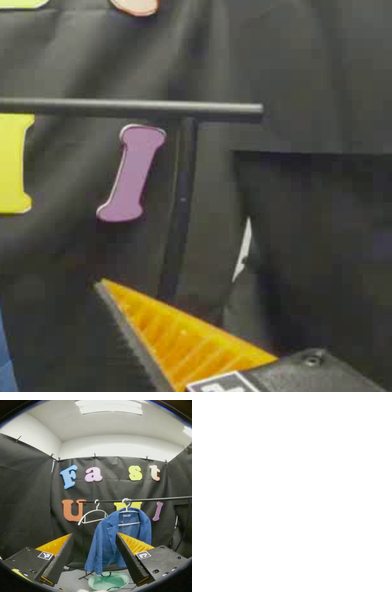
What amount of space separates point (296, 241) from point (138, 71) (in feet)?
2.17

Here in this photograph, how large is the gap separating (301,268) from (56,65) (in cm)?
88.1

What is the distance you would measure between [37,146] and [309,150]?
2.203 feet

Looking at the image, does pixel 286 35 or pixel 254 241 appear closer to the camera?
pixel 286 35

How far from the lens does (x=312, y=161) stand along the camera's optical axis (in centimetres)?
100.1

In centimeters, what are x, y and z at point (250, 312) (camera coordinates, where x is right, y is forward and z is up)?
(19.7, 121.4, -38.6)

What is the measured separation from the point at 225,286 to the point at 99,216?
489 mm

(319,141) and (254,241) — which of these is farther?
(254,241)

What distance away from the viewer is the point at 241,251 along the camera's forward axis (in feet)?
4.13

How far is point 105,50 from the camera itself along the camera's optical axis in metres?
1.00

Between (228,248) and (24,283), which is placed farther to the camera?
(228,248)

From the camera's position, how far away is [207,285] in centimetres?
123.4

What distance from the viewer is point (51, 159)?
3.170ft

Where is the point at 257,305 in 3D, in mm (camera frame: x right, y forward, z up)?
(215, 1200, -360)

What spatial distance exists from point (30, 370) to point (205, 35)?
121.1 cm

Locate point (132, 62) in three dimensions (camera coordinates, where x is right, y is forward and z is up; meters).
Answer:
(-0.155, 1.050, 0.402)

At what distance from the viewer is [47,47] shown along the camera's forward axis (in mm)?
947

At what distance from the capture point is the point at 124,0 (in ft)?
3.32

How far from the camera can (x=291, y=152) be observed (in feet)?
3.42

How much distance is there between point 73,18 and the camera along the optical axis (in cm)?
96.1

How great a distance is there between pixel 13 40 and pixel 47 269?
2.241ft
